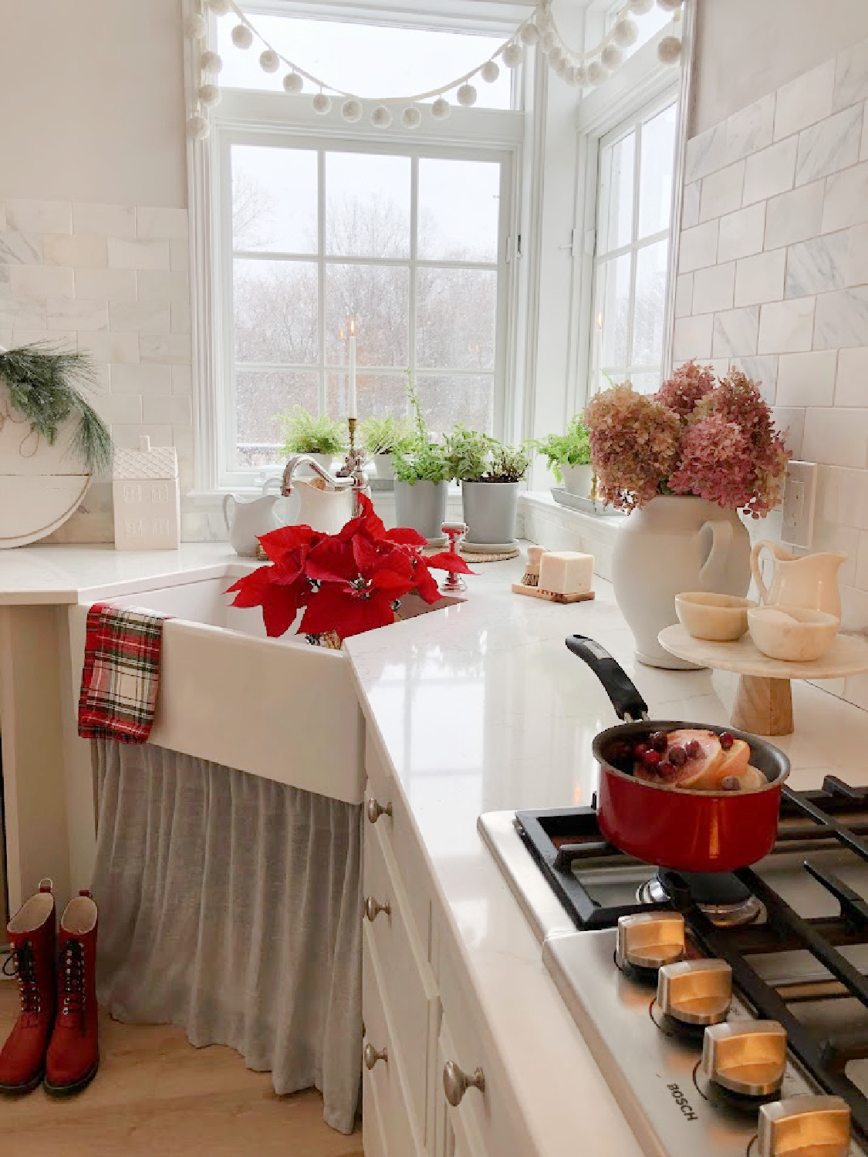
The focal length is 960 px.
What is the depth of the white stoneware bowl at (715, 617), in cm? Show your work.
Edges: (675, 612), (747, 620)
True size ≈ 8.5 cm
Apparent size = √((747 − 675)² + (620 − 612)²) = 72 px
Depth = focal length × true size ÷ apparent size = 960 × 8.5 ÷ 72 = 113.3 cm
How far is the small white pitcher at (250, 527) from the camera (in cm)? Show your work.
Edges: (249, 497), (249, 557)
True size ≈ 14.9 cm
Apparent size = 557 − 497 = 60 px
Depth = focal length × true size ÷ apparent size = 960 × 14.9 ÷ 60 = 238.4 cm
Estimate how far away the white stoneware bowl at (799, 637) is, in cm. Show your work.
Edges: (748, 628), (837, 634)
True size ≈ 9.8 cm
Apparent size = √((837 − 748)² + (634 − 628)²) = 89 px
Depth = focal length × true size ÷ apparent size = 960 × 9.8 ÷ 89 = 105.7 cm
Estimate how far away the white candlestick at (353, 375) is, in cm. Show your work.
Edges: (352, 319), (352, 419)
True size ≈ 24.8 cm
Apparent size = 419 − 319 = 100 px
Depth = focal length × true size ÷ apparent size = 960 × 24.8 ÷ 100 = 238.1 cm
